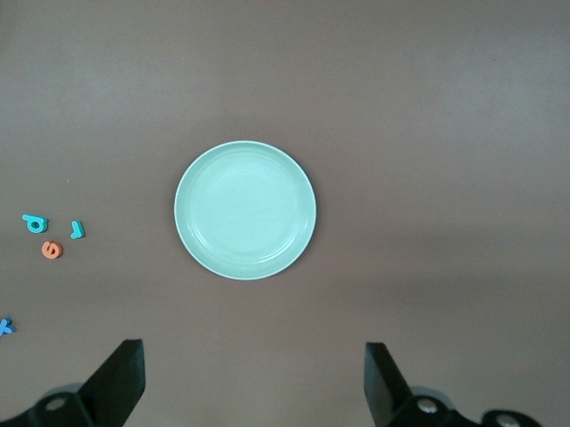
### depth of point (168, 124)
Reply in plain English.
Around 53.2 cm.

### Which one's further back, point (558, 407) or point (211, 7)? Reply in plain English.
Point (558, 407) is deeper.

### For this image, determine the depth of point (87, 82). Reply in plain English.
Around 52.1 cm.

### Guess how far point (351, 35) is from the lens. Reply in plain English.
The camera is 51.3 cm from point (351, 35).

### At what distance from the camera does point (274, 292) appear? Reply in plain English.
About 57.6 cm from the camera.

### What's the distance to point (562, 169) from the camera position? Reply in plain English.
54.5 cm or so.

